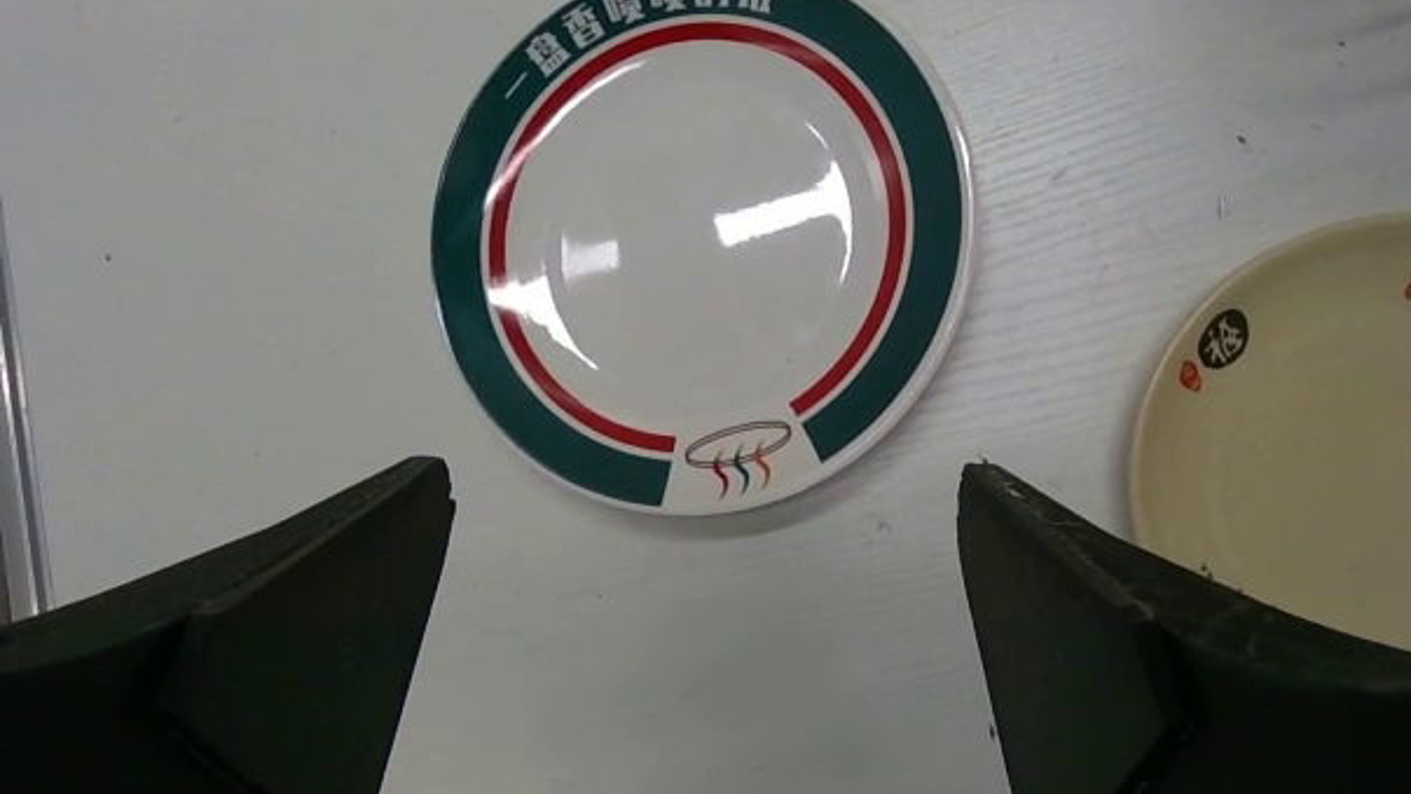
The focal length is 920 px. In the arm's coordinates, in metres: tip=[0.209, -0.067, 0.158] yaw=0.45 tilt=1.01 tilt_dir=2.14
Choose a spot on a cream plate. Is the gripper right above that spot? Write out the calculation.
Cream plate: at (1318, 434)
Going straight down, the gripper lands at: (798, 484)
Gap right in the picture ≈ 0.151 m
Gap up in the picture ≈ 0.014 m
Picture right, in the arm's axes = (cos(yaw), sin(yaw)) = (cos(0.45), sin(0.45)) = (0.900, 0.435)
Picture up, in the arm's axes = (-sin(yaw), cos(yaw)) = (-0.435, 0.900)
Move = gap right · picture right + gap up · picture up = 0.151 · (0.900, 0.435) + 0.014 · (-0.435, 0.900) = (0.130, 0.078) m
Target = tip + move = (0.209, -0.067) + (0.130, 0.078) = (0.339, 0.011) m
Length of the move = √(0.130² + 0.078²) = 0.152 m
Lined up (within 0.02 m)? 0.152 ≥ 0.02, so no
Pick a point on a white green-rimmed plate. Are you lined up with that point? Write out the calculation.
White green-rimmed plate: at (705, 216)
Going straight down, the gripper lands at: (798, 484)
Gap right in the picture ≈ -0.033 m
Gap up in the picture ≈ 0.089 m
Picture right, in the arm's axes = (cos(yaw), sin(yaw)) = (cos(0.45), sin(0.45)) = (0.900, 0.435)
Picture up, in the arm's axes = (-sin(yaw), cos(yaw)) = (-0.435, 0.900)
Move = gap right · picture right + gap up · picture up = -0.033 · (0.900, 0.435) + 0.089 · (-0.435, 0.900) = (-0.068, 0.066) m
Target = tip + move = (0.209, -0.067) + (-0.068, 0.066) = (0.141, -0.001) m
Length of the move = √((-0.068)² + 0.066²) = 0.095 m
Lined up (within 0.02 m)? 0.095 ≥ 0.02, so no
